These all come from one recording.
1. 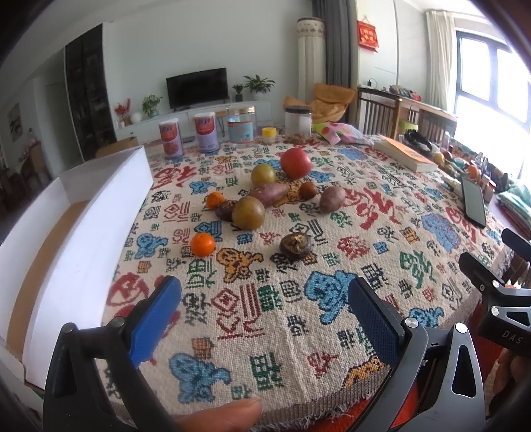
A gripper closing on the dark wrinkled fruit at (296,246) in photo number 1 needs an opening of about four centimetres.
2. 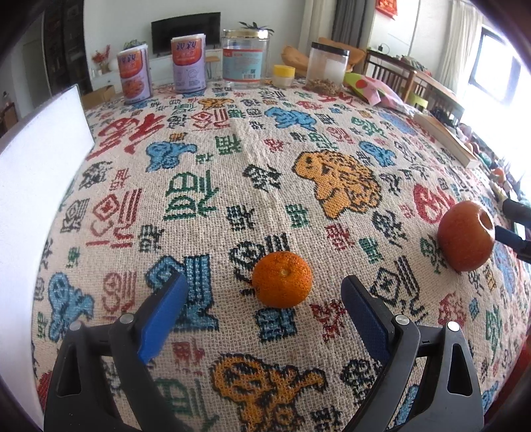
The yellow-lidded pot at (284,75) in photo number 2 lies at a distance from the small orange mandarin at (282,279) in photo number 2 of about forty-one centimetres.
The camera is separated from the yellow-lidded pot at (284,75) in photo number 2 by thirty-four centimetres.
